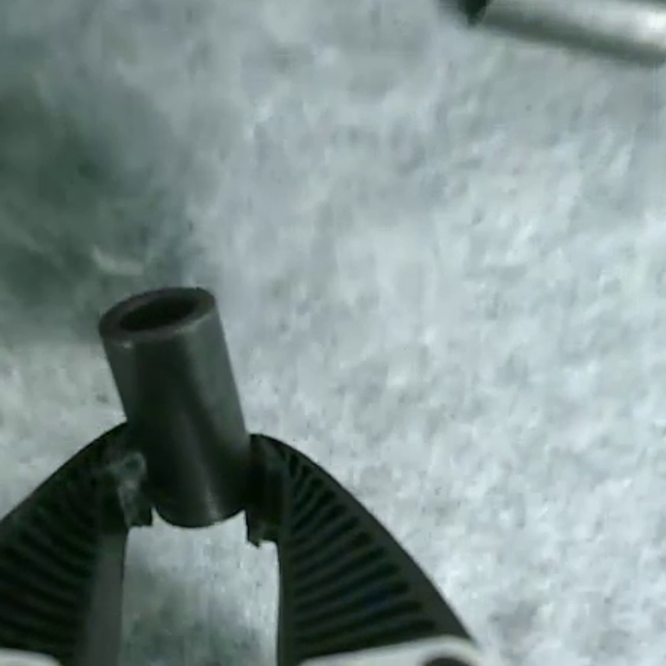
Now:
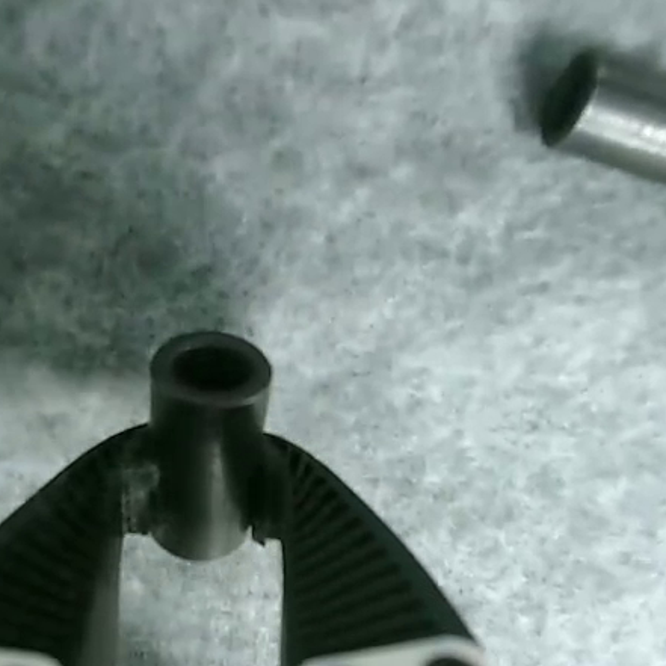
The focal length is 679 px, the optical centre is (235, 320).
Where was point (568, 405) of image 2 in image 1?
[523, 285]
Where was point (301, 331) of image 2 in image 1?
[241, 226]
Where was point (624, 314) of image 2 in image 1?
[562, 181]
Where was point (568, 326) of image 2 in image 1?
[507, 198]
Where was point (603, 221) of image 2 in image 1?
[537, 88]
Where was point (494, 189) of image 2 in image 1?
[422, 64]
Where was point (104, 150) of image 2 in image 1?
[29, 58]
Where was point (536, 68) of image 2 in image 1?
out of view
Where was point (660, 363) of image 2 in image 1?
[609, 232]
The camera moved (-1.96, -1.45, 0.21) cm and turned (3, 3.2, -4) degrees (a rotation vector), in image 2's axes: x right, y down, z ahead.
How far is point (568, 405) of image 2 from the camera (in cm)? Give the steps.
Same point in image 1: (523, 285)
Lens distortion: small
Corrected for the turn = (523, 285) rotated by (-3, -3.2, 4) degrees = (480, 339)
Disparity in x = 480 − 568 = -88 px
Pixels from centre = 480 − 235 = 245 px
Depth = (focal length × move right − pixels from centre × move ahead) ÷ disparity = (679 × (-1.96) − 245 × 0.21) ÷ (-88) = (-1330.84 − 51.45) ÷ (-88) = -1382.29 ÷ (-88) = 15.7 cm
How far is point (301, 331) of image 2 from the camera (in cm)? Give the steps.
Same point in image 1: (241, 226)
Lens distortion: small
Corrected for the turn = (241, 226) rotated by (-3, -3.2, 4) degrees = (208, 261)
Disparity in x = 208 − 301 = -93 px
Pixels from centre = 208 − 235 = -27 px
Depth = (focal length × move right − pixels from centre × move ahead) ÷ disparity = (679 × (-1.96) − (-27) × 0.21) ÷ (-93) = (-1330.84 − (-5.67)) ÷ (-93) = -1325.17 ÷ (-93) = 14.2 cm
